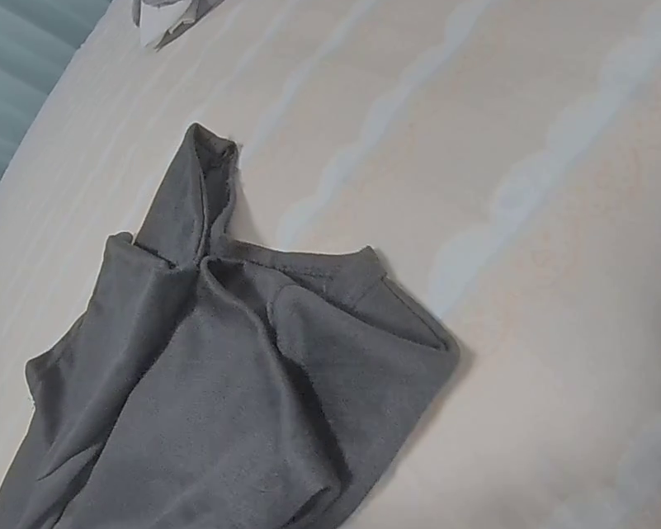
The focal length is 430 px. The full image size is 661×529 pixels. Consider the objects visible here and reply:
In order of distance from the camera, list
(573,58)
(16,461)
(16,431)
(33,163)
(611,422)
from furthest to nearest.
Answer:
(33,163) → (16,431) → (16,461) → (573,58) → (611,422)

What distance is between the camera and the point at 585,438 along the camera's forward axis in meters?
0.091

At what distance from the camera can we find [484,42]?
16.4 cm

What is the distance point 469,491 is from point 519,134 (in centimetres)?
11.1

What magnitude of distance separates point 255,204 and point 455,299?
0.116m

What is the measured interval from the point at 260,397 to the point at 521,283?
87mm

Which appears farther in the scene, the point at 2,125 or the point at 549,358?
the point at 2,125

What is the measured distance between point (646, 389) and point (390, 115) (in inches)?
5.33

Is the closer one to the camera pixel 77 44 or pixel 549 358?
pixel 549 358

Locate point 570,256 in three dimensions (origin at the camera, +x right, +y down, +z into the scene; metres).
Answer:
(0.065, -0.005, 0.111)

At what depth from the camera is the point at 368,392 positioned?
4.51 inches

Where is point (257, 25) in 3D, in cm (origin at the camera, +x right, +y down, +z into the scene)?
(-5.0, -17.4, 29.9)

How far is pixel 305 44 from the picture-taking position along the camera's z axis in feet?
0.806

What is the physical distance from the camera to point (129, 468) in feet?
0.516

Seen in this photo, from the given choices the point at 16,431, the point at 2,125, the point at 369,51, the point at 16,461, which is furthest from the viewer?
the point at 2,125

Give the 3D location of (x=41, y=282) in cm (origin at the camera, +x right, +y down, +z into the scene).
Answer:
(-29.4, 0.6, 38.8)

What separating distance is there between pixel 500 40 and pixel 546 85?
0.035 meters

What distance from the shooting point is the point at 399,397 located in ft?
0.356

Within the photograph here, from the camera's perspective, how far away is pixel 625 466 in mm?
84

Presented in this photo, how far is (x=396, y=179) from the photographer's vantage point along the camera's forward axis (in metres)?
0.160

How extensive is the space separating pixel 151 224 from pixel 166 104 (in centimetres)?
15.7

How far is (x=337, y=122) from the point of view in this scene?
0.641 feet

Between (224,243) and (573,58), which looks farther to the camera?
(224,243)
